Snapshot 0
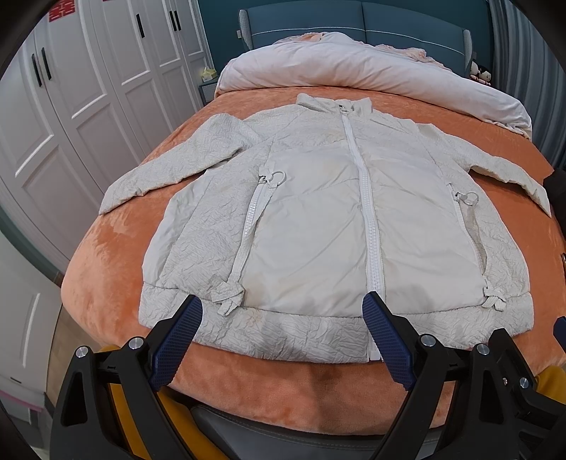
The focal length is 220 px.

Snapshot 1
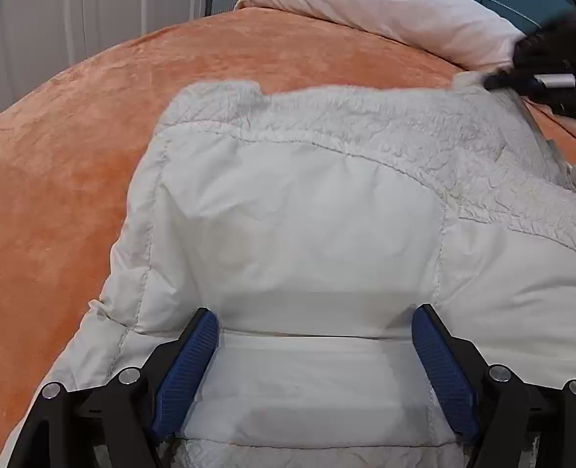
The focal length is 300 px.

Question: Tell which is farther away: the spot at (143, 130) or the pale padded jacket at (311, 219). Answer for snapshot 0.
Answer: the spot at (143, 130)

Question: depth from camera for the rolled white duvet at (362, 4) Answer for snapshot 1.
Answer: The camera is 62.3 cm from the rolled white duvet at (362, 4).

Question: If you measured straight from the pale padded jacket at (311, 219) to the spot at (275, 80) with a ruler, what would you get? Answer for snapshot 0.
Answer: Just about 92.9 cm.

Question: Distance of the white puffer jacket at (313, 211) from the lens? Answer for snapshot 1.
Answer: It's 11.8 cm away.

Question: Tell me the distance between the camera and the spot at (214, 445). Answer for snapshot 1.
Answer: The spot at (214, 445) sits about 7.7 cm away.

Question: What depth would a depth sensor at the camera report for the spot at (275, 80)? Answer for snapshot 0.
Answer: About 84.3 cm from the camera.

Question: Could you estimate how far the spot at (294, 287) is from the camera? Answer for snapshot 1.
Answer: 11.0 cm from the camera.

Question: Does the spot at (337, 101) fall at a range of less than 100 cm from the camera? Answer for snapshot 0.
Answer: yes

